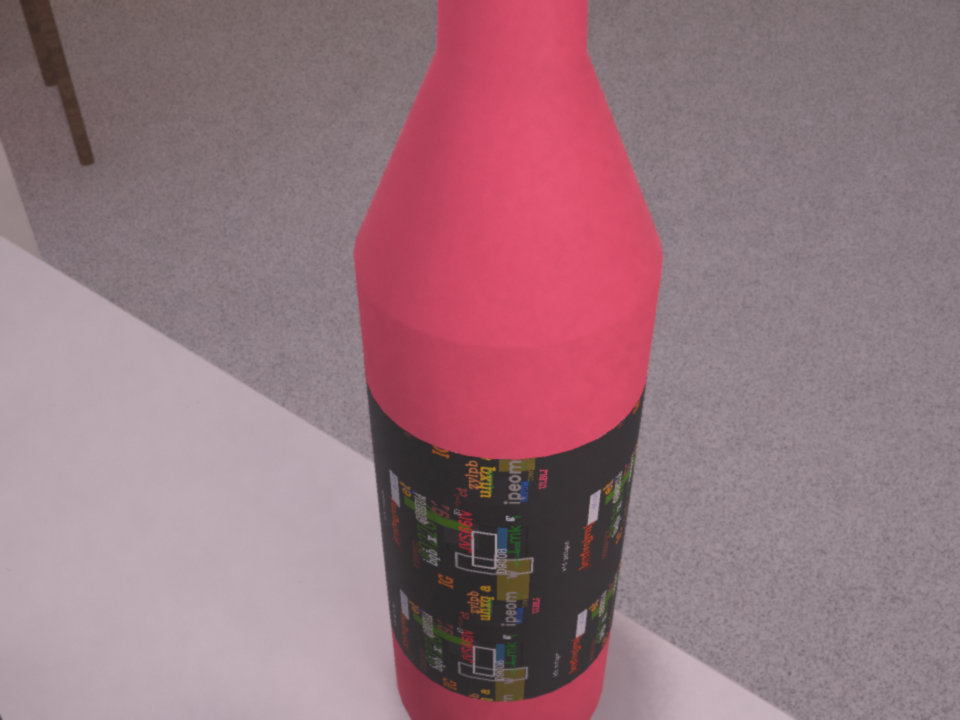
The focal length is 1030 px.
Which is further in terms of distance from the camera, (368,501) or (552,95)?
(368,501)

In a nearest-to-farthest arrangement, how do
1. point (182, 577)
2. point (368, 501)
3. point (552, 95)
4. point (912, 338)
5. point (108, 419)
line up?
1. point (552, 95)
2. point (182, 577)
3. point (368, 501)
4. point (108, 419)
5. point (912, 338)

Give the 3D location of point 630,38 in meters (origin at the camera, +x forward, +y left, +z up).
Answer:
(2.453, -0.358, 0.765)

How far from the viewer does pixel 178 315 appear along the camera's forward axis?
1.667 metres

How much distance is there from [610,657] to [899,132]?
6.553ft

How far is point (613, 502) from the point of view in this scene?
0.921 feet

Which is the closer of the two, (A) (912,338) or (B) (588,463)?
(B) (588,463)

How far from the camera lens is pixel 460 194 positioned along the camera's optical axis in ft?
0.714

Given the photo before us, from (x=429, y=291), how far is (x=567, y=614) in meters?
0.121

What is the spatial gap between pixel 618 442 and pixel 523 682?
9.6 centimetres

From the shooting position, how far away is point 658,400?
1.515 metres

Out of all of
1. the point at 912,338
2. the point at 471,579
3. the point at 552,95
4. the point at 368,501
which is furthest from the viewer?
the point at 912,338

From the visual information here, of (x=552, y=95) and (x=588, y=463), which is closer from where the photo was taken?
(x=552, y=95)

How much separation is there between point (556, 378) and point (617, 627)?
0.610ft

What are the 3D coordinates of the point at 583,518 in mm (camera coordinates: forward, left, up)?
(273, -27, -42)

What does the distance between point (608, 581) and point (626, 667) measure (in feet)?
0.273

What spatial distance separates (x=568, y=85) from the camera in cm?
21.3

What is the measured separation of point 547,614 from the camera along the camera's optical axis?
29.5 centimetres

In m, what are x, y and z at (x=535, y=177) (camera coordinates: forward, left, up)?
(0.215, -0.012, 0.038)

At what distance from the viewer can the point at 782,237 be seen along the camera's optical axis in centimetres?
182.9

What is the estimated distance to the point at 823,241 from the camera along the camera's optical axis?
1820 mm

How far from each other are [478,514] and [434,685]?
0.302 feet

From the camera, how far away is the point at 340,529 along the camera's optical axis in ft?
1.394
